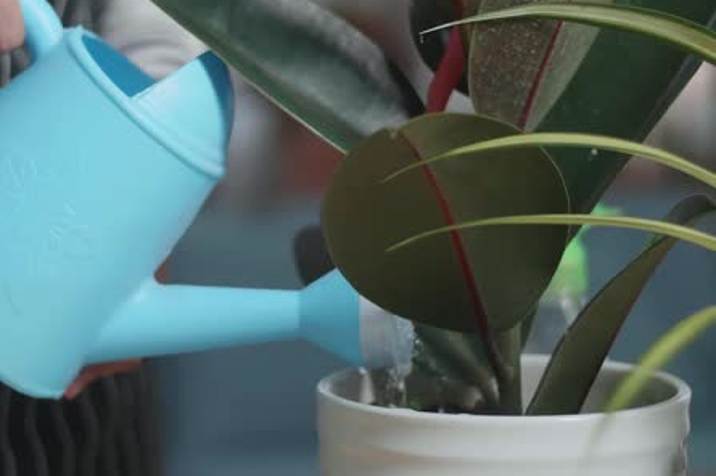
Based on the photo, the length of the watering can spout seen at [245, 322] is estimated at 16.0 centimetres.
The watering can spout seen at [245, 322] lies at roughly 94.4 centimetres from the camera.
The red-tinged leaf seen at [441, 201] is roughly 11.5 centimetres across.
The image puts the blue watering can at a depth of 87.9 centimetres.
Judging by eye, the red-tinged leaf seen at [441, 201] is 81.2 centimetres from the camera.
